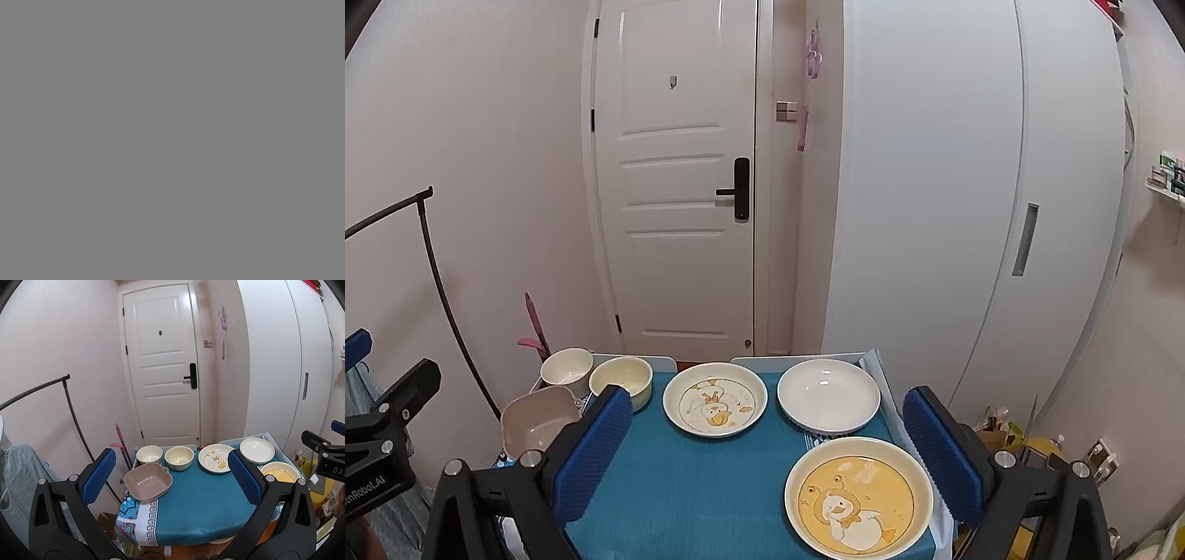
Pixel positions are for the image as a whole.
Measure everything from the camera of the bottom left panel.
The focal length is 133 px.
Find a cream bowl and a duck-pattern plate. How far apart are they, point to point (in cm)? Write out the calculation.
Cream bowl: at (179, 458), depth ≈ 58.7 cm
Duck-pattern plate: at (217, 458), depth ≈ 57.7 cm
Offset in the image plane ≈ 17.7 cm
Depth offset = 58.7 - 57.7 = 1.0 cm
Total distance = √(offset in the image plane² + depth offset²) = √(17.7² + 1.0²) = 17.7 cm
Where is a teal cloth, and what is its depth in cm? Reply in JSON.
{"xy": [194, 504], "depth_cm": 39.4}
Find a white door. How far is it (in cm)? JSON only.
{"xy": [162, 366], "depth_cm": 131.9}
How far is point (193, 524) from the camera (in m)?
0.311
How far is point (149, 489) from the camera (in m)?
0.457
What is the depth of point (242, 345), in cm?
60.8
